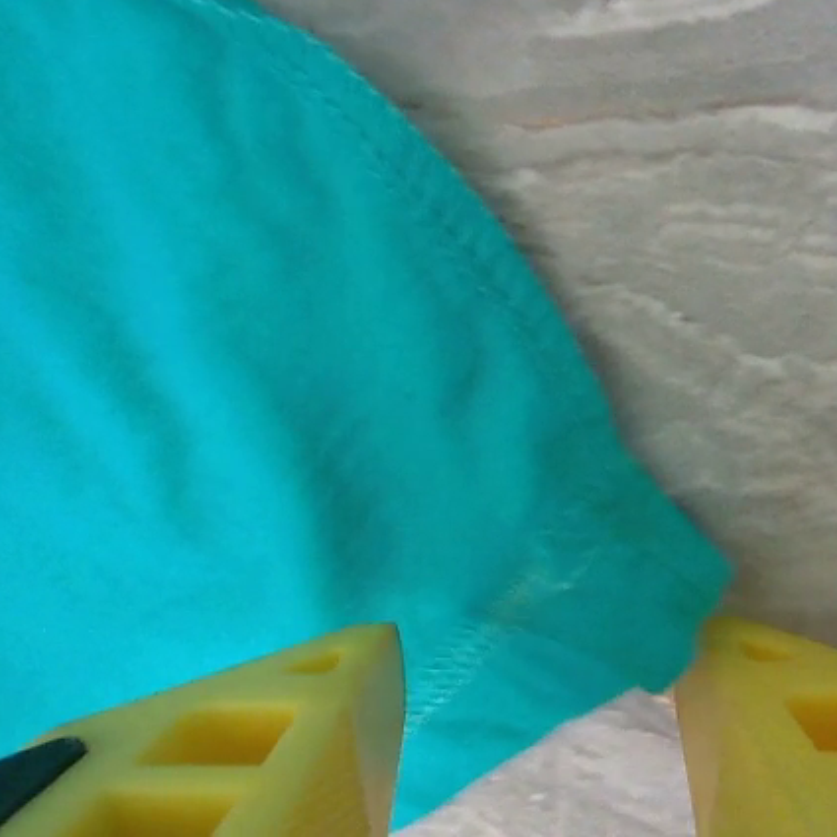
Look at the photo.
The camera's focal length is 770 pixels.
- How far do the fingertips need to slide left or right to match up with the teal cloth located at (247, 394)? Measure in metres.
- 0.039 metres to the left, roughly.
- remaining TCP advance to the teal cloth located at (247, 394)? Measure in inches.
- 0.8 inches in the pointing direction.
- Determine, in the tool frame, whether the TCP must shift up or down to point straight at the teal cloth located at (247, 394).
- You'd move up.
